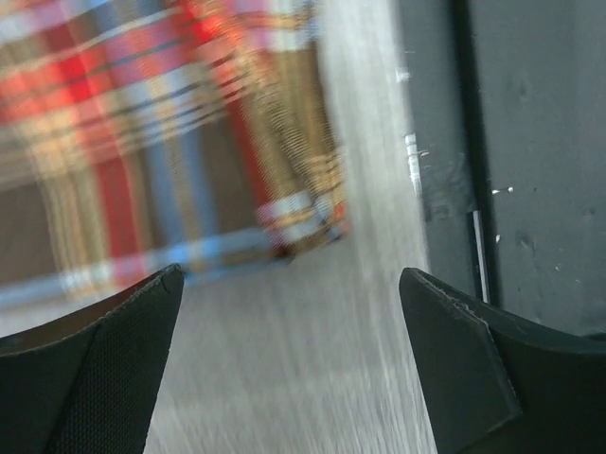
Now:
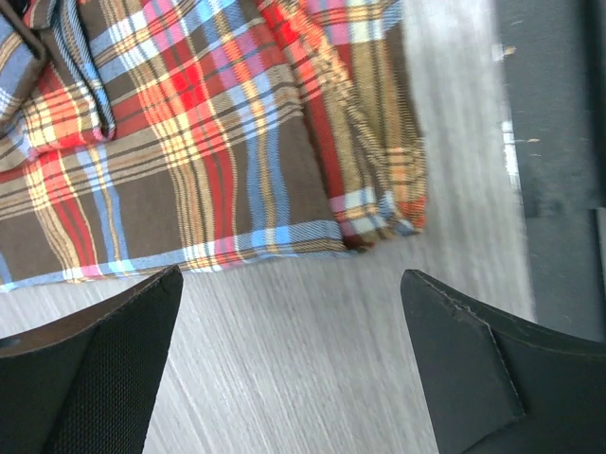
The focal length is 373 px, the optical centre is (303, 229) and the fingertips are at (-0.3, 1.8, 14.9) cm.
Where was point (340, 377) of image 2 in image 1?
[256, 399]
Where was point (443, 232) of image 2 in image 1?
[358, 237]
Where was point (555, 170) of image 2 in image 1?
[442, 180]
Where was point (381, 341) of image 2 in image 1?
[300, 353]
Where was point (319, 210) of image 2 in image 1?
[247, 219]
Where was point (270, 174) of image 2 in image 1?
[187, 182]
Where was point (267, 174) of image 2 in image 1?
[183, 182]
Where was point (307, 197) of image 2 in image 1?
[235, 206]
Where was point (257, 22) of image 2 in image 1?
[167, 14]
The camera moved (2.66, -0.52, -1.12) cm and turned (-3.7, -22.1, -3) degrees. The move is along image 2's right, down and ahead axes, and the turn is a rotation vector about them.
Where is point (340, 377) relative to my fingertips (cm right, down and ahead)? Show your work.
Match in image 1: (256, 399)
Lens distortion: small
Corrected for the turn = (256, 399) rotated by (3.7, 22.1, 3) degrees = (393, 375)
Parallax in x = 393 − 340 = 53 px
Pixels from centre = 393 − 303 = 90 px
Depth = (focal length × move right − pixels from centre × move ahead) ÷ parallax = (373 × 2.66 − 90 × (-1.12)) ÷ 53 = (992.18 − (-100.8)) ÷ 53 = 1092.98 ÷ 53 = 20.6 cm
Right of the camera = (x − centre x) × depth ÷ focal length = (340 − 303) × 20.6 ÷ 373 = 2.0 cm
Down from the camera = (y − centre y) × depth ÷ focal length = (377 − 229) × 20.6 ÷ 373 = 8.2 cm
Offset = (right, down, depth) − fingertips = (2.0, 8.2, 20.6) − (-0.3, 1.8, 14.9) = (2.3, 6.4, 5.7) cm
Is that point where the fingertips would close? no
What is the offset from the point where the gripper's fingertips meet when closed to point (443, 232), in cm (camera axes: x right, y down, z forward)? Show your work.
Match in image 1: (358, 237)
Lens distortion: small
Corrected for the turn = (358, 237) rotated by (3.7, 22.1, 3) degrees = (523, 219)
Parallax in x = 523 − 443 = 80 px
Pixels from centre = 523 − 303 = 220 px
Depth = (focal length × move right − pixels from centre × move ahead) ÷ parallax = (373 × 2.66 − 220 × (-1.12)) ÷ 80 = (992.18 − (-246.4)) ÷ 80 = 1238.58 ÷ 80 = 15.5 cm
Right of the camera = (x − centre x) × depth ÷ focal length = (443 − 303) × 15.5 ÷ 373 = 5.8 cm
Down from the camera = (y − centre y) × depth ÷ focal length = (232 − 229) × 15.5 ÷ 373 = 0.1 cm
Offset = (right, down, depth) − fingertips = (5.8, 0.1, 15.5) − (-0.3, 1.8, 14.9) = (6.1, -1.7, 0.6) cm
Is that point where the fingertips would close? no
